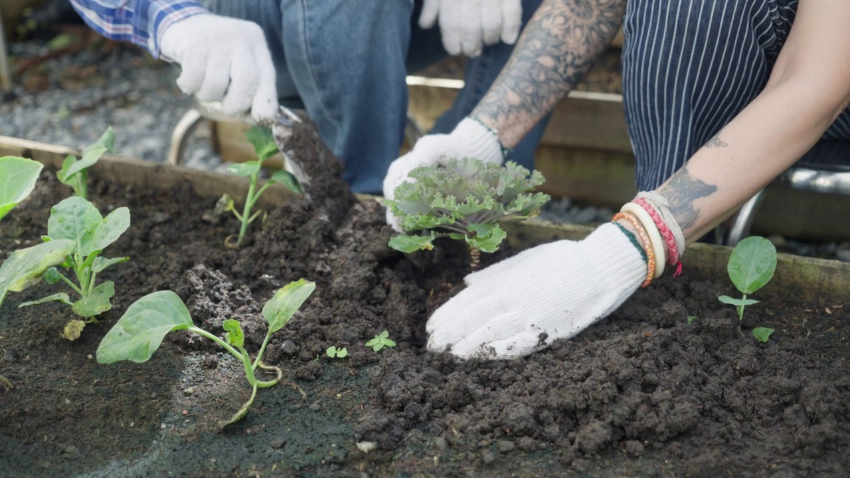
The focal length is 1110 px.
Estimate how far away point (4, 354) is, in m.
0.93
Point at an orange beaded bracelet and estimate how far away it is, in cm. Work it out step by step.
Location: (643, 244)
Opposite edges: (628, 212), (653, 277)
Apparent size = √((653 − 628)² + (277 − 212)²) = 70 px
Real size ≈ 5.9 cm
Distance = focal length × real size ÷ apparent size = 1110 × 5.9 ÷ 70 = 93.6 cm
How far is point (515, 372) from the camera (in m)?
0.91
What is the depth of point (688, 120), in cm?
105.3
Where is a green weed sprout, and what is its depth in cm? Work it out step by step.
Location: (176, 317)
Opposite edges: (103, 336), (287, 321)
Apparent size = √((287 − 103)² + (336 − 321)²) = 185 px
Real size ≈ 14.1 cm
Distance = focal length × real size ÷ apparent size = 1110 × 14.1 ÷ 185 = 84.6 cm
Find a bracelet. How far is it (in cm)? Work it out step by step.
Location: (664, 234)
Opposite edges: (642, 197), (680, 273)
Apparent size = √((680 − 642)² + (273 − 197)²) = 85 px
Real size ≈ 7.3 cm
Distance = focal length × real size ÷ apparent size = 1110 × 7.3 ÷ 85 = 95.3 cm
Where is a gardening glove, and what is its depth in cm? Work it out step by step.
Location: (538, 296)
Opposite edges: (427, 344), (640, 253)
Apparent size = √((640 − 427)² + (344 − 253)²) = 232 px
Real size ≈ 19.8 cm
Distance = focal length × real size ÷ apparent size = 1110 × 19.8 ÷ 232 = 94.7 cm
